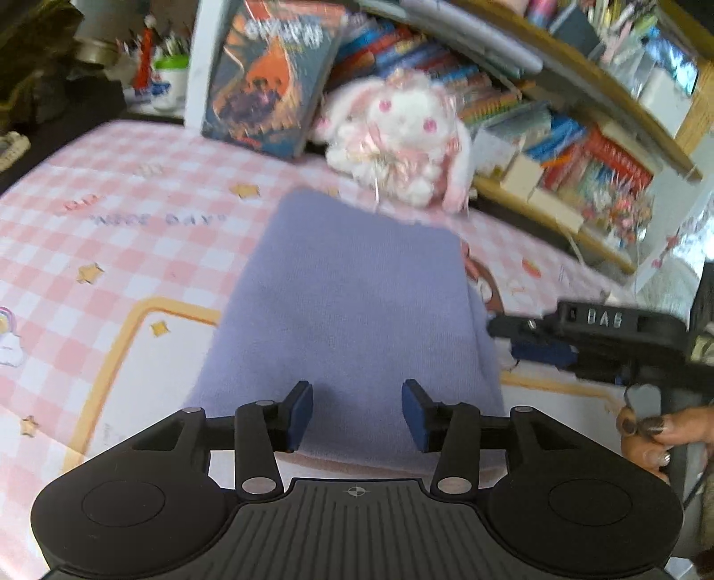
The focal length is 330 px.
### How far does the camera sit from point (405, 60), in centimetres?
It's roughly 41.6 cm from the lens.

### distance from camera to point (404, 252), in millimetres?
It's 261 mm away.

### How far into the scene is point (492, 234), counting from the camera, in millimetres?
466 mm or so.

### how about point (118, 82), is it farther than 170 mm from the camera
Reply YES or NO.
YES

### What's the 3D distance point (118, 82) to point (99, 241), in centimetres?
About 42.5 cm apart.

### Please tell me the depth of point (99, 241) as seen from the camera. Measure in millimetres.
Point (99, 241) sits about 240 mm away.

